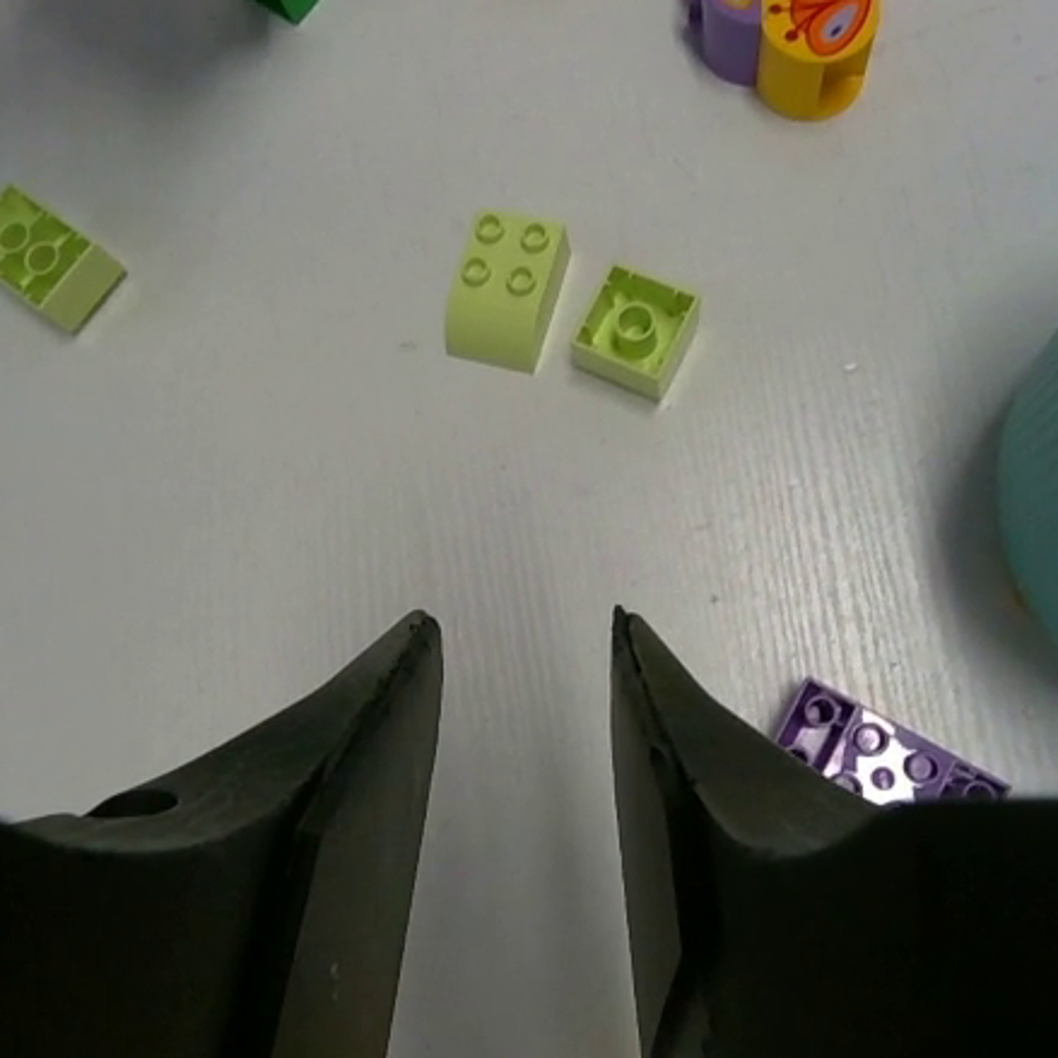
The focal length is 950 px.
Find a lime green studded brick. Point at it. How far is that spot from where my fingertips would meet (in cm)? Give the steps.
Where the fingertips would meet: pixel (524, 635), depth ≈ 14.9 cm
Lime green studded brick: pixel (37, 256), depth ≈ 34.1 cm
Forward = object depth - fingertip depth = 34.1 - 14.9 = 19.2 cm
Right of the fingertips ≈ -18.6 cm
Down from the fingertips ≈ -11.6 cm
Total distance = √(forward² + right² + down²) = √(19.2² + (-18.6)² + (-11.6)²) = 29.1 cm
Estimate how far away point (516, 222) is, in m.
0.319
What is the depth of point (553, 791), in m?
0.296
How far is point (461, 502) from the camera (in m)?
0.320
